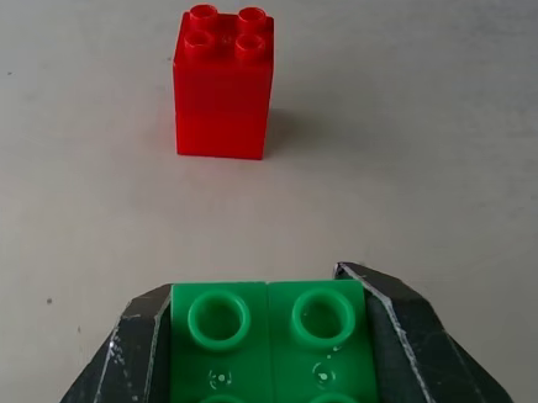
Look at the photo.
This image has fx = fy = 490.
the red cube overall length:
1.8 in.
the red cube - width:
1.2 in.
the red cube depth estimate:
6.0 in.
